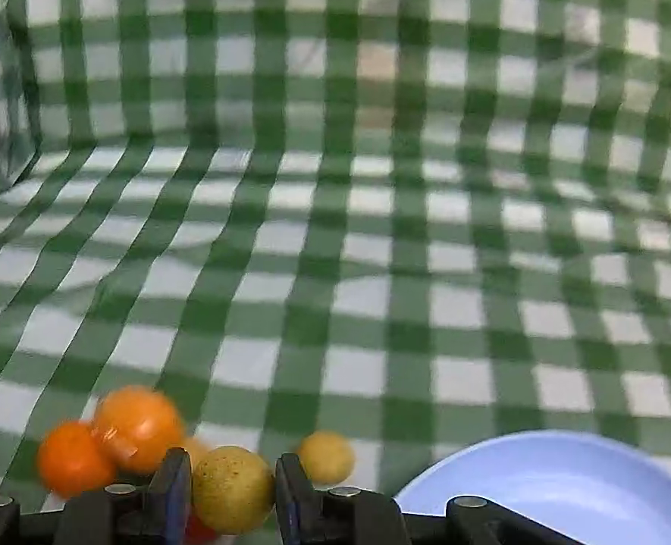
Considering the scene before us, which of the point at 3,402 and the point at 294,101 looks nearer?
the point at 3,402

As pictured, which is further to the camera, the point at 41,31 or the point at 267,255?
the point at 41,31

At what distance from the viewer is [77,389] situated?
289mm

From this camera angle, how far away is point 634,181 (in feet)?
1.669

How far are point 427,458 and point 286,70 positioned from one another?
0.358 metres

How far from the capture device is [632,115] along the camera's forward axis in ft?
1.575

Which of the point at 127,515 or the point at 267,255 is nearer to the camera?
the point at 127,515

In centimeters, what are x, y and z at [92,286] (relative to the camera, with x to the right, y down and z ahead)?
(-16.0, 0.7, 35.2)

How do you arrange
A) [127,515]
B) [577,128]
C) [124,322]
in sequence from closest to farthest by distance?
[127,515], [124,322], [577,128]

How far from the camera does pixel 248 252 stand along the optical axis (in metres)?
0.396

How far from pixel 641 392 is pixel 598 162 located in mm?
274

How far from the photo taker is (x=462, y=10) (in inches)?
17.90

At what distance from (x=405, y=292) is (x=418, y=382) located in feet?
0.240

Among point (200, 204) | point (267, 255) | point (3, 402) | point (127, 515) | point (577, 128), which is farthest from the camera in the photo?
point (577, 128)

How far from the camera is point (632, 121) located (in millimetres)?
483

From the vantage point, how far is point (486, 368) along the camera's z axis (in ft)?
1.060

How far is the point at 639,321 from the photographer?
1.189ft

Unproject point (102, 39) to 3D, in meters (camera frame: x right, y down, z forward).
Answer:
(-0.207, -0.225, 0.467)

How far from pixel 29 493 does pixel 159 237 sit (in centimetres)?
22.2

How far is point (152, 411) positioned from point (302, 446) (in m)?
0.075

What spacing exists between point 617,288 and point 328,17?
32.1 centimetres

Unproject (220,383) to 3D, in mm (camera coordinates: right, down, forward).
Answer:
(-63, 61, 306)

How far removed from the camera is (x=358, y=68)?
1.587ft
